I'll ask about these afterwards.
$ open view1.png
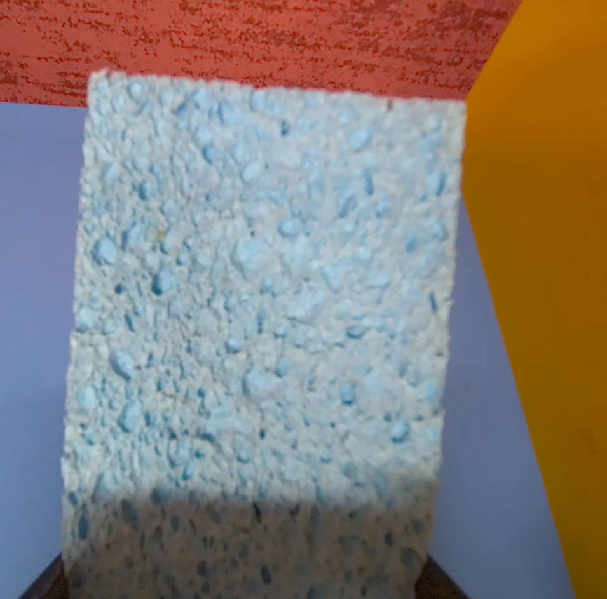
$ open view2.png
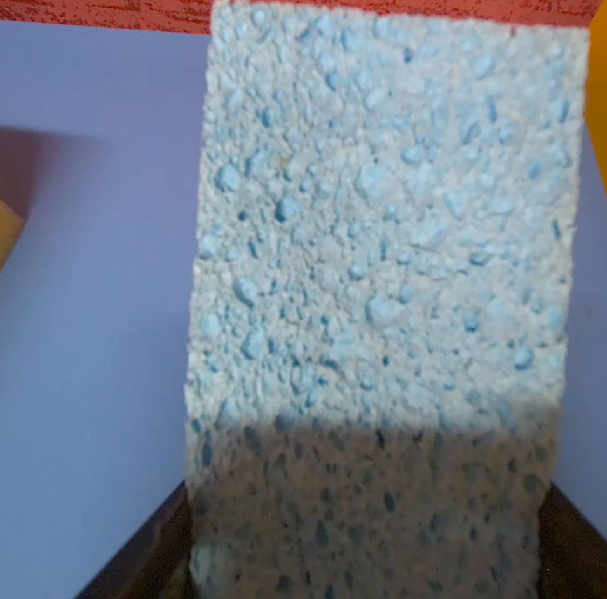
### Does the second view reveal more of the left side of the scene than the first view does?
Yes.

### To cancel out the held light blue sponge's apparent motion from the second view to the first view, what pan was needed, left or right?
Left.

